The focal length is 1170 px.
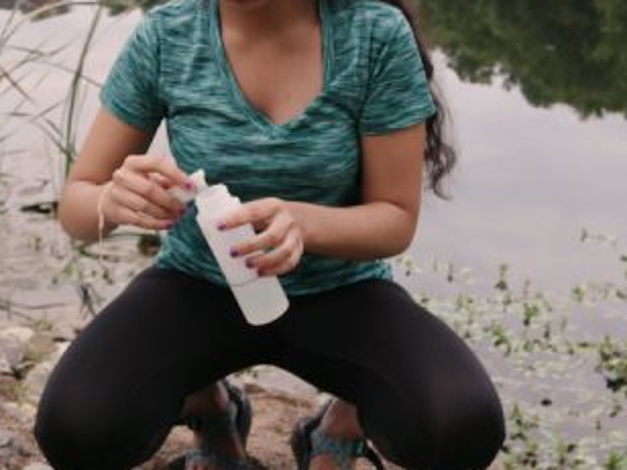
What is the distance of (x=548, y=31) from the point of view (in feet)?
28.2

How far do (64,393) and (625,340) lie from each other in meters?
1.95

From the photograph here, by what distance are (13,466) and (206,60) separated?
0.80 metres

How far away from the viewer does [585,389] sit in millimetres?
3085

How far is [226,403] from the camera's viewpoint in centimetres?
208

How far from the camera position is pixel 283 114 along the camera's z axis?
6.13 ft

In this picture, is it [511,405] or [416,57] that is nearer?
[416,57]

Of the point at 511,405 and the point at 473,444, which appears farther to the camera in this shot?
the point at 511,405

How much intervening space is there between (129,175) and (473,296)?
2203mm

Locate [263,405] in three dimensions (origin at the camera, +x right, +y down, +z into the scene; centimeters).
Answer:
(-12, 40, 277)

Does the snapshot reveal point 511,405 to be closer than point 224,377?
No

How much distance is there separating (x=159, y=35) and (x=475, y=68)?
5652 millimetres

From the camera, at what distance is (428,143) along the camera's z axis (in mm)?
2108

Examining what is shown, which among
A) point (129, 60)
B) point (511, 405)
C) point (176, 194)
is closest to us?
point (176, 194)

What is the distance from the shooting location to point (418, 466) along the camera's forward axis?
1.91m

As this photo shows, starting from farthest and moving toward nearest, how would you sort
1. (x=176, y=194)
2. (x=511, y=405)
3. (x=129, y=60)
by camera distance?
(x=511, y=405), (x=129, y=60), (x=176, y=194)

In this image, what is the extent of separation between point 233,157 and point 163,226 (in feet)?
0.71

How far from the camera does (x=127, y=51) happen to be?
1.93 m

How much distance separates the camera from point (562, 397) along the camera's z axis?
304 centimetres

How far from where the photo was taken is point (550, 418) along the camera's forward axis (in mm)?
2909

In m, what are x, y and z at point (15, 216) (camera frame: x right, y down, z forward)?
(-1.11, -0.07, 4.28)

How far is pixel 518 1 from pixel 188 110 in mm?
8647

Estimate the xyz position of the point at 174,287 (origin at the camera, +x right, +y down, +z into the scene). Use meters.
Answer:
(-0.24, 0.09, 1.98)
